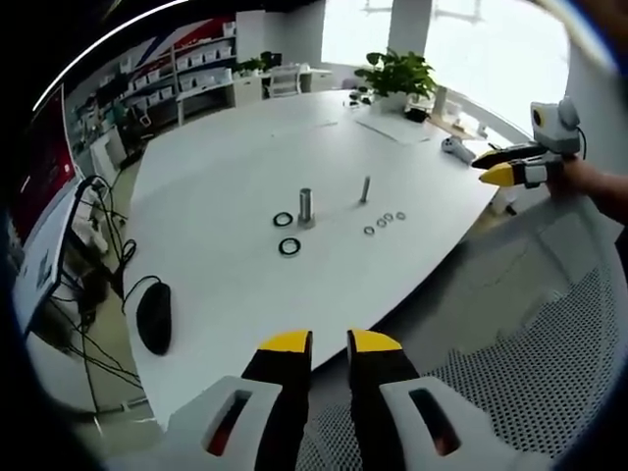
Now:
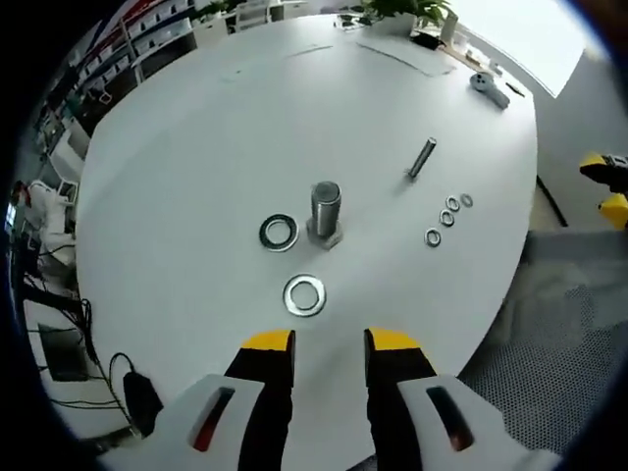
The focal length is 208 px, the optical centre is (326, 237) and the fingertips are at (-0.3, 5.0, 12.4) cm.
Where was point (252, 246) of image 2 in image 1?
[265, 224]
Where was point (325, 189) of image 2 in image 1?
[305, 190]
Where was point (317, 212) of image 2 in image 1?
[302, 204]
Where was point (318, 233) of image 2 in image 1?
[302, 218]
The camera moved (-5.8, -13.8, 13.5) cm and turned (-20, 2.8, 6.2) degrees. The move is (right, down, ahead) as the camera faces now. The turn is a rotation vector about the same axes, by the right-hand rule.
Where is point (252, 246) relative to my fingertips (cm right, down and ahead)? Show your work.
Same point in image 1: (265, 224)
Lens distortion: small
With the camera's turn undone = (265, 224) rotated by (20, -2.8, -6.2) degrees = (243, 154)
Disparity in y = 154 − 246 = -92 px
Pixels from centre = 154 − 237 = -83 px
Depth = (focal length × move down − pixels from centre × move ahead) / disparity = (208 × (-13.8) − (-83) × 13.5) / (-92) = (-2870.4 − (-1120.5)) / (-92) = -1749.9 / (-92) = 19.0 cm
Right of the camera ≈ -7.0 cm
Down from the camera ≈ 0.9 cm
From the fingertips = (right, down, depth) − fingertips = (-7.0, 0.9, 19.0) − (-0.3, 5.0, 12.4) = (-6.7, -4.1, 6.6) cm
Between the fingers? no
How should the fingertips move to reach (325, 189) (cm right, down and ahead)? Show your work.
Same point in image 1: (305, 190)
Lens distortion: small
With the camera's turn undone = (305, 190) rotated by (20, -2.8, -6.2) degrees = (280, 107)
Disparity in y = 107 − 189 = -82 px
Pixels from centre = 107 − 237 = -130 px
Depth = (focal length × move down − pixels from centre × move ahead) / disparity = (208 × (-13.8) − (-130) × 13.5) / (-82) = (-2870.4 − (-1755)) / (-82) = -1115.4 / (-82) = 13.6 cm
Right of the camera = (x − centre x) × depth / focal length = (325 − 326) × 13.6 / 208 = -0.1 cm
Down from the camera = (y − centre y) × depth / focal length = (189 − 237) × 13.6 / 208 = -3.1 cm
From the fingertips = (right, down, depth) − fingertips = (-0.1, -3.1, 13.6) − (-0.3, 5.0, 12.4) = (0.2, -8.1, 1.2) cm
Between the fingers? no
